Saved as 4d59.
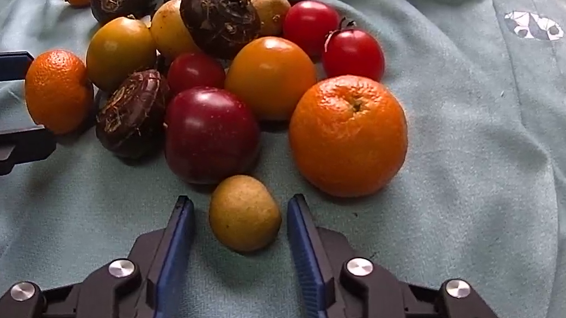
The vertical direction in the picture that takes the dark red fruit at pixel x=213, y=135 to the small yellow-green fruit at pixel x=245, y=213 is down.
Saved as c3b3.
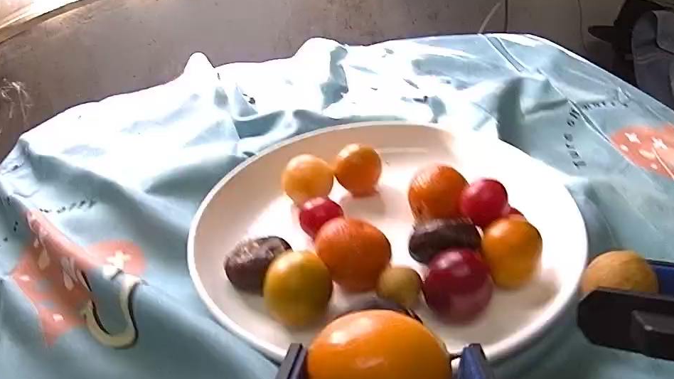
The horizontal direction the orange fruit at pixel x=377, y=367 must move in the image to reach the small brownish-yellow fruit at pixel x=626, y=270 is right.
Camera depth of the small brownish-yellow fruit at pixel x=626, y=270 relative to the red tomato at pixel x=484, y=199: closer.
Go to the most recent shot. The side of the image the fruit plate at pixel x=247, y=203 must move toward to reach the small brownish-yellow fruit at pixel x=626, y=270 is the right.
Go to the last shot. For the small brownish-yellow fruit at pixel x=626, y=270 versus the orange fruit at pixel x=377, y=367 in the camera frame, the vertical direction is up.
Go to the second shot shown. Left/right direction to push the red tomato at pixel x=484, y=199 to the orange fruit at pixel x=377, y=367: left.
